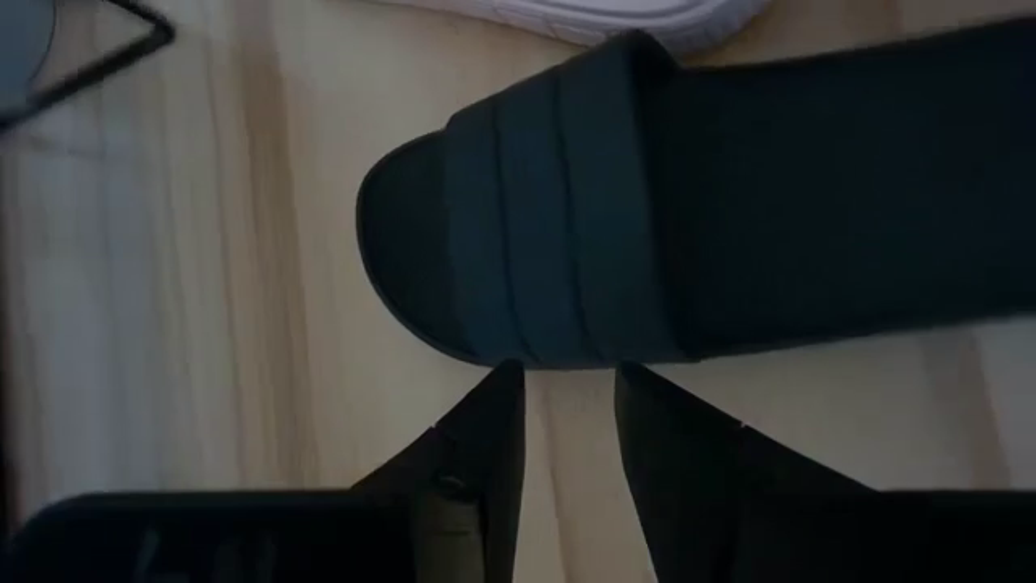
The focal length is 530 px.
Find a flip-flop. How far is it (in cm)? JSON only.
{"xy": [649, 212], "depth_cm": 12.7}
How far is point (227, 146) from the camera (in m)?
0.271
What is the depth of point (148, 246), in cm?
29.3
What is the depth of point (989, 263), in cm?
13.5
